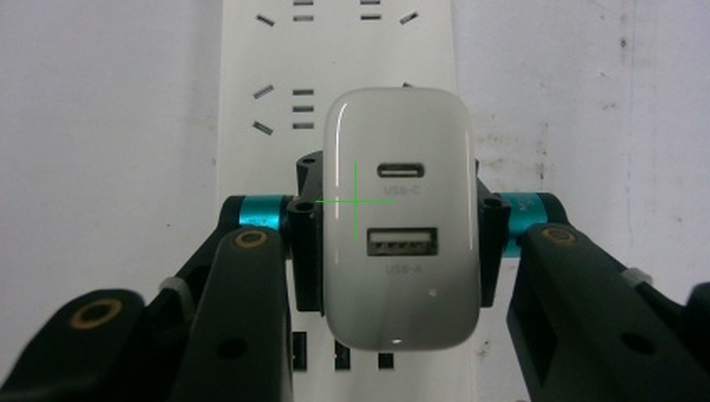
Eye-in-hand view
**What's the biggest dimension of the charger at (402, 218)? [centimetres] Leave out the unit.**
6.0

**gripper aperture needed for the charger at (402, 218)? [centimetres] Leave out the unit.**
3.4

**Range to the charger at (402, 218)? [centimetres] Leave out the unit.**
8.1

